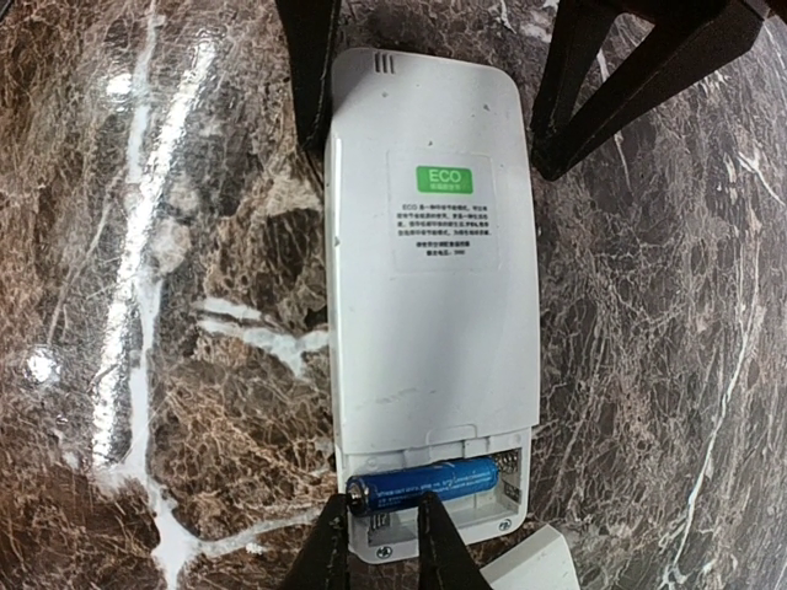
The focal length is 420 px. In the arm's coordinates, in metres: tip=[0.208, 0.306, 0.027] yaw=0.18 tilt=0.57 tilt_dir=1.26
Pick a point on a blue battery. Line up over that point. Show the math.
Blue battery: pixel (391, 491)
Going straight down, the gripper lands at: (366, 485)
Error right in the picture ≈ -0.001 m
Error up in the picture ≈ 0.008 m
Picture right, in the arm's axes = (cos(yaw), sin(yaw)) = (cos(0.18), sin(0.18)) = (0.984, 0.179)
Picture up, in the arm's axes = (-sin(yaw), cos(yaw)) = (-0.179, 0.984)
Move = error right × picture right + error up × picture up = -0.001 × (0.984, 0.179) + 0.008 × (-0.179, 0.984) = (-0.002, 0.008) m
New position = tip + move = (0.208, 0.306) + (-0.002, 0.008) = (0.206, 0.314) m
Distance to move = √((-0.002)² + 0.008²) = 0.008 m
Lined up before the move (within 0.02 m)? 0.008 < 0.02, so yes
